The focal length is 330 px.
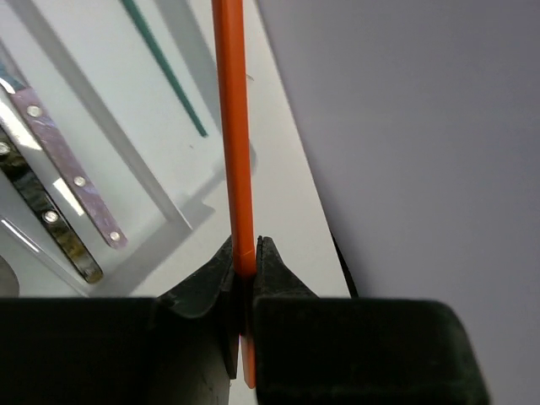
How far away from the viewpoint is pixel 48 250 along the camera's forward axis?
0.206 m

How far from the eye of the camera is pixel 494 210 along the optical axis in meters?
0.284

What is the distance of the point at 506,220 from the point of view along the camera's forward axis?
28.3 cm

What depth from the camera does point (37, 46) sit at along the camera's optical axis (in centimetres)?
18.2

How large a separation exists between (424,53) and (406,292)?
33.3cm

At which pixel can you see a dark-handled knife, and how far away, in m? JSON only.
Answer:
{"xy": [46, 221], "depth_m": 0.198}

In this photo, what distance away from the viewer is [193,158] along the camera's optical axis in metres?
0.271

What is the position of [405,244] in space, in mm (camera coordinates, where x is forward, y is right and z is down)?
(390, 168, 46)

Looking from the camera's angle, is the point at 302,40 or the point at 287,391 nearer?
the point at 287,391

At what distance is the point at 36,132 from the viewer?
0.188 m

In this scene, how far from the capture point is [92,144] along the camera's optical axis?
214mm

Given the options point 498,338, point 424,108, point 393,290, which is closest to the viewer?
point 424,108

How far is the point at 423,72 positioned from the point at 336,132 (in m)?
0.107

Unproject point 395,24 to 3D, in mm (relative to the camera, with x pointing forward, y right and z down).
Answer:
(234, 94, -130)

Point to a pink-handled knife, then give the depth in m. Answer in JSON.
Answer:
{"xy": [72, 155], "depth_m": 0.203}

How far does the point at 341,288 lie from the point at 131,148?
1.310 ft

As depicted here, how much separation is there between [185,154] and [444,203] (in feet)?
0.799

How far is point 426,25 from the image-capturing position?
0.731ft

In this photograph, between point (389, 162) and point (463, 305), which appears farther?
point (463, 305)
